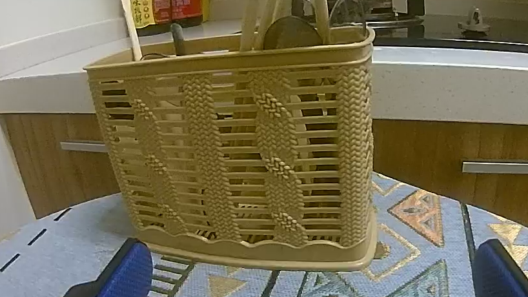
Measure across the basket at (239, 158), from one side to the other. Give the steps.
Actual span ≈ 16.3 cm
Edge pixels: (229, 35), (233, 265)
Apparent span = √((233 - 229)² + (265 - 35)²) = 230 px
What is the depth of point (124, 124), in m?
0.240
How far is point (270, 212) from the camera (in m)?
0.243
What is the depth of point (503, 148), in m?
0.339
